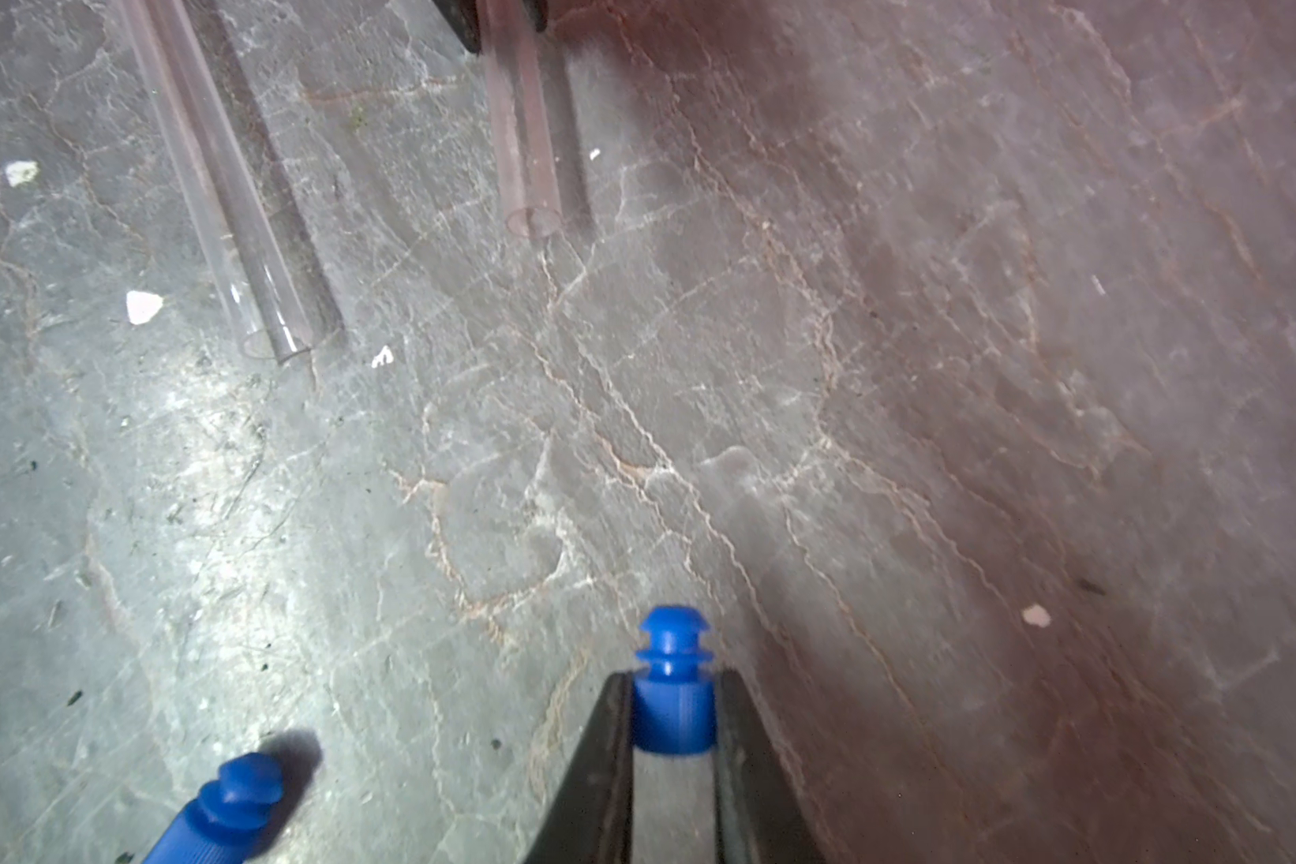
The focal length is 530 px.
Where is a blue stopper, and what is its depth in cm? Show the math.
Location: (671, 687)
Edges: (634, 680), (711, 680)
Apparent span = 711 - 634 = 77 px
Physical span ~ 1.3 cm
Depth = focal length * physical span / apparent span = 530 * 1.3 / 77 = 8.9 cm
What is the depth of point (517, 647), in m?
0.127
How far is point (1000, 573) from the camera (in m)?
0.145
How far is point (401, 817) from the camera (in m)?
0.117
